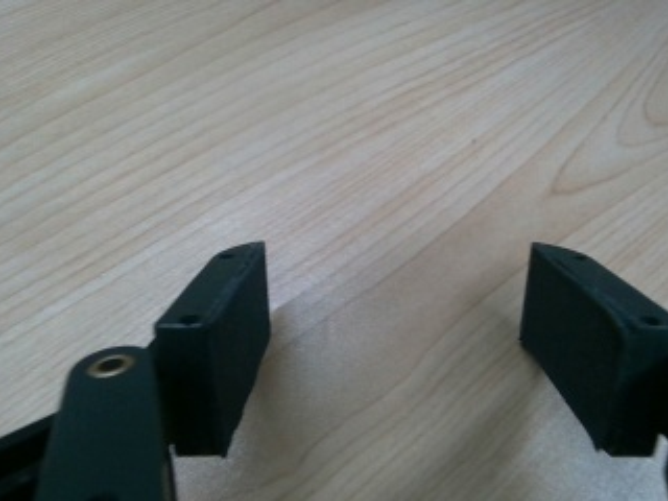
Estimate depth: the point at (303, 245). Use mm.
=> 119 mm
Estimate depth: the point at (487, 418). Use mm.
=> 98 mm
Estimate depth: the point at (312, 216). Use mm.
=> 123 mm
